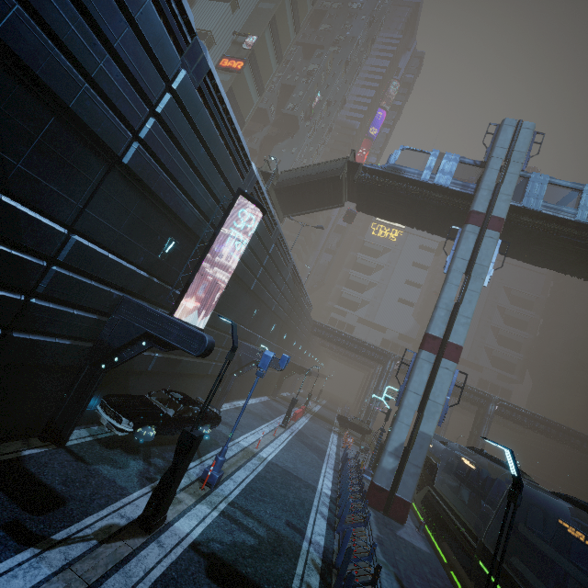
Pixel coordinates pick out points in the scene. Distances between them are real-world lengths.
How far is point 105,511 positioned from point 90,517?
16.8 inches

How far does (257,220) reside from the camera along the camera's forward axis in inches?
662

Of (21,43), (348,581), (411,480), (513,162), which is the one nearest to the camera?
(21,43)

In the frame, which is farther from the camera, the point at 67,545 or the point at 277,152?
the point at 277,152

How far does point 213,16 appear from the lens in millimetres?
33344

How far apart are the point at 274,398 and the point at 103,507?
99.1ft

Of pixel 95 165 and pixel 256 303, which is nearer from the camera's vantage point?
pixel 95 165

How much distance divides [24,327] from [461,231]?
73.6 feet

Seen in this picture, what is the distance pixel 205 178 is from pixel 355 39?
65163mm

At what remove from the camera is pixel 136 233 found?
9805 millimetres

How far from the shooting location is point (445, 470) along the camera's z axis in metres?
18.3

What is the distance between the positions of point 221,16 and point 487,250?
3813 cm

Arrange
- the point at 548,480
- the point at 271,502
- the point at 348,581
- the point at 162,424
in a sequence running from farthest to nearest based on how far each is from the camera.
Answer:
the point at 548,480 → the point at 271,502 → the point at 162,424 → the point at 348,581

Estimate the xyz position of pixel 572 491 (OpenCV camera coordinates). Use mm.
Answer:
(35981, 25430, 37938)

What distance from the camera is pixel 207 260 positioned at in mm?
14086

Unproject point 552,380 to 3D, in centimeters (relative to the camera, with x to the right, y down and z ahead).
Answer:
(5993, 2012, 6812)

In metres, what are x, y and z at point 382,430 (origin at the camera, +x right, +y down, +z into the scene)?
(6.44, 9.91, 21.36)

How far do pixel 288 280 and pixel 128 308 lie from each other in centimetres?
1721

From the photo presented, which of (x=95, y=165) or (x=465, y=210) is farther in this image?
(x=465, y=210)

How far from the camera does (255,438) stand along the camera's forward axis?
725 inches

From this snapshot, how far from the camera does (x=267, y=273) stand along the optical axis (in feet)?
70.2

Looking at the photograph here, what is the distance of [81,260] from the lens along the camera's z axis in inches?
322

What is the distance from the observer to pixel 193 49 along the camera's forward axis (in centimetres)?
945
